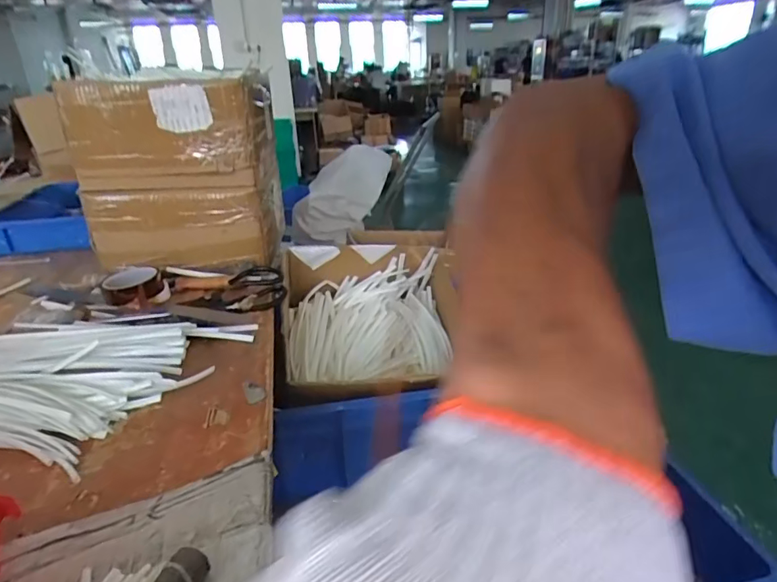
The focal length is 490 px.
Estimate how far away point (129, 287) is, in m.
0.841
